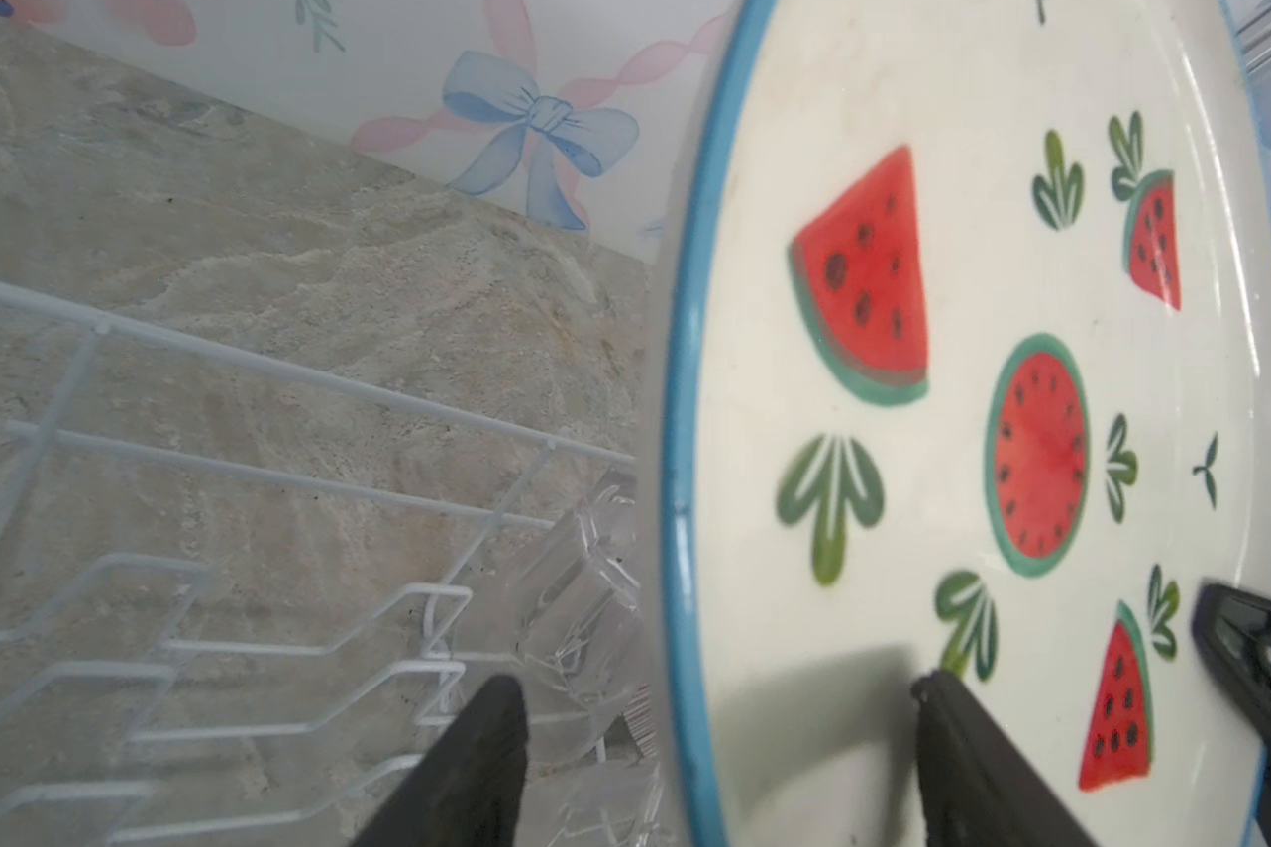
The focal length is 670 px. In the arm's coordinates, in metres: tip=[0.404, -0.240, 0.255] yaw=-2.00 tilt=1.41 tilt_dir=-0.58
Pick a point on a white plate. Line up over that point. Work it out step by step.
White plate: pixel (888, 526)
Going straight down, the gripper lands at: (718, 711)
Offset right in the picture ≈ 0.005 m
Offset up in the picture ≈ 0.014 m
Picture right, in the arm's axes = (cos(yaw), sin(yaw)) = (cos(-2.00), sin(-2.00)) = (-0.416, -0.909)
Picture up, in the arm's axes = (-sin(yaw), cos(yaw)) = (0.909, -0.416)
Move = offset right × picture right + offset up × picture up = 0.005 × (-0.416, -0.909) + 0.014 × (0.909, -0.416) = (0.011, -0.010) m
Target = tip + move = (0.404, -0.240) + (0.011, -0.010) = (0.415, -0.250) m
Length of the move = √(0.011² + (-0.010)²) = 0.015 m
Lined up already (within 0.02 m)? 0.015 < 0.02, so yes
